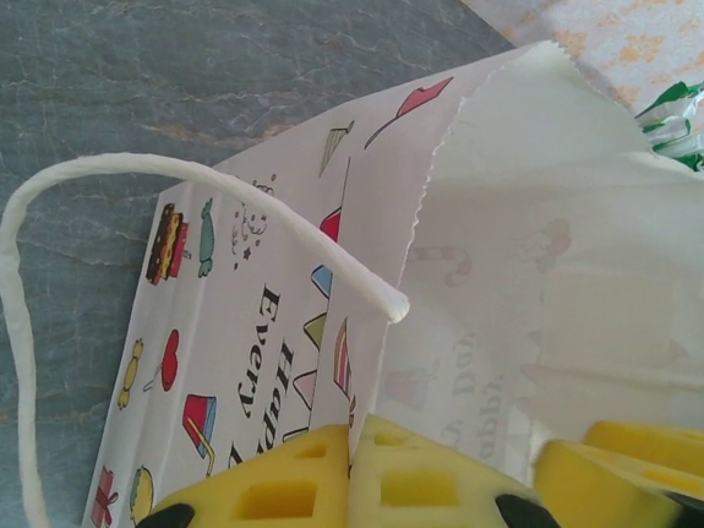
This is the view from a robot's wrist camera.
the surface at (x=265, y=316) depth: 14.1 cm
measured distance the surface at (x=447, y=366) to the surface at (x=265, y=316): 12.7 cm
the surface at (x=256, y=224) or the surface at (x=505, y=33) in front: The surface at (x=256, y=224)
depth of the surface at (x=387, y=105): 10.0 cm
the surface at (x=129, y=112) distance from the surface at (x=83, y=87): 3.0 cm
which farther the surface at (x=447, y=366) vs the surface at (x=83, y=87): The surface at (x=83, y=87)
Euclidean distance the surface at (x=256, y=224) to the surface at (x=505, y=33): 59.9 cm
